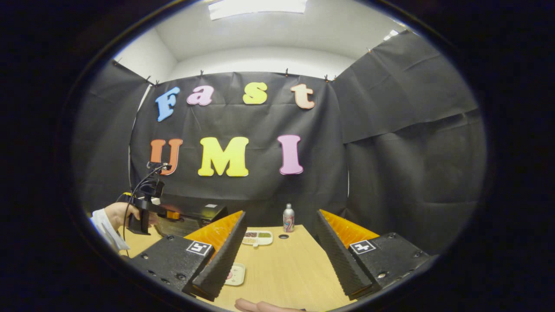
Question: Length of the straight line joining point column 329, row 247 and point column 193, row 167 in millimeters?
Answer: 979 mm

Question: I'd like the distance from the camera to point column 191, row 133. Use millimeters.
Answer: 869 mm

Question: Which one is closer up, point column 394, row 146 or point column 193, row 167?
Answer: point column 394, row 146

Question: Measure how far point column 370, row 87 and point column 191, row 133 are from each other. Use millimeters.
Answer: 1334 mm

